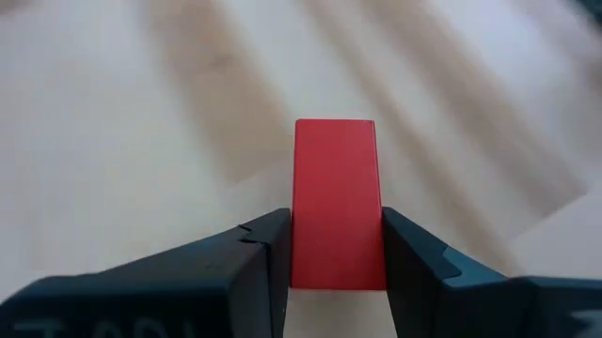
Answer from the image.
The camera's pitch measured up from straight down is 17°.
